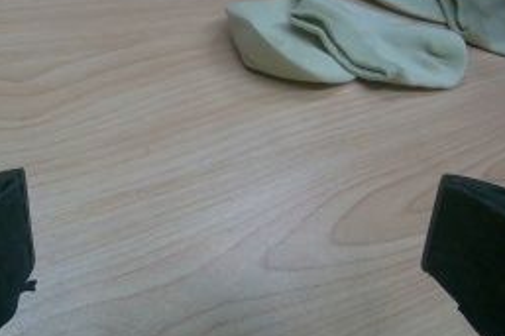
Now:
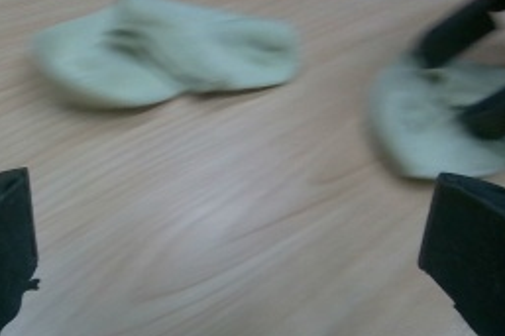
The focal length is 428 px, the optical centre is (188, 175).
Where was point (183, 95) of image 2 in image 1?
[356, 81]
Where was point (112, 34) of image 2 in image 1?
[291, 17]
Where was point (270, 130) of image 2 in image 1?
[441, 126]
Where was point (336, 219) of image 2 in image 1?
out of view
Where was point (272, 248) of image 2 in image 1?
hidden
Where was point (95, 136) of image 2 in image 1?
[280, 101]
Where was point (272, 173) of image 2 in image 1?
[447, 162]
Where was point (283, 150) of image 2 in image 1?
[456, 145]
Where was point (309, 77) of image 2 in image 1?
[473, 87]
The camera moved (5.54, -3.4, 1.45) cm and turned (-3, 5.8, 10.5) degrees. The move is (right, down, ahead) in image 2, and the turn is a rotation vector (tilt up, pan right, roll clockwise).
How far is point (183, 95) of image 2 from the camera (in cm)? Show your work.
Same point in image 1: (356, 81)
Lens distortion: small
With the camera's turn undone = (356, 81) rotated by (3, -5.8, -10.5) degrees = (289, 36)
Disparity in x = 289 − 183 = 106 px
Pixels from centre = 289 − 188 = 101 px
Depth = (focal length × move right − pixels from centre × move ahead) / disparity = (428 × 5.54 − 101 × 1.45) / 106 = (2371.12 − 146.45) / 106 = 2224.67 / 106 = 21.0 cm
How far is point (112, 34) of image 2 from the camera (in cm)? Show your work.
Same point in image 1: (291, 17)
Lens distortion: small
With the camera's turn undone = (291, 17) rotated by (3, -5.8, -10.5) degrees = (216, -19)
Disparity in x = 216 − 112 = 104 px
Pixels from centre = 216 − 188 = 28 px
Depth = (focal length × move right − pixels from centre × move ahead) / disparity = (428 × 5.54 − 28 × 1.45) / 104 = (2371.12 − 40.6) / 104 = 2330.52 / 104 = 22.4 cm
